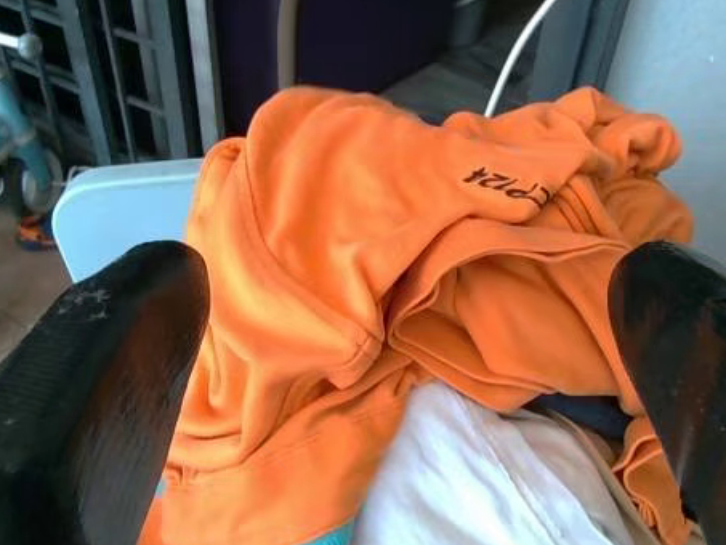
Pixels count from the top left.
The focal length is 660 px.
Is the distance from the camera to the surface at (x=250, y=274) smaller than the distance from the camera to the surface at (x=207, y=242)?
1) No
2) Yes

2

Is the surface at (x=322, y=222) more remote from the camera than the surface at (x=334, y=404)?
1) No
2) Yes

2

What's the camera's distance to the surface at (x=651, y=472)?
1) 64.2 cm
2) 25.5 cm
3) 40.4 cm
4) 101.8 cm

2

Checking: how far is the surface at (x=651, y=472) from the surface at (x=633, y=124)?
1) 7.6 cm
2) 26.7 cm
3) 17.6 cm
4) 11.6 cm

3

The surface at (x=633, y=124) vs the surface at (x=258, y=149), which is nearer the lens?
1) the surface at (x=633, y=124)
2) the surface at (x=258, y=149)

2

